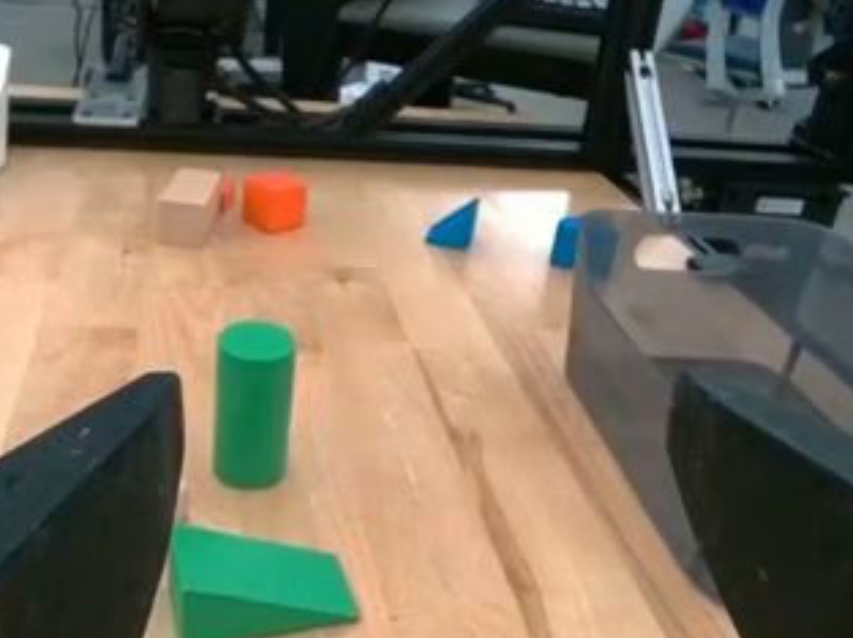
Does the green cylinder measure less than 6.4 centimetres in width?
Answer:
Yes
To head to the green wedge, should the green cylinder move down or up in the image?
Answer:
Down
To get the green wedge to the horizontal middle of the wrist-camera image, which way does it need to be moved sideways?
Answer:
Right
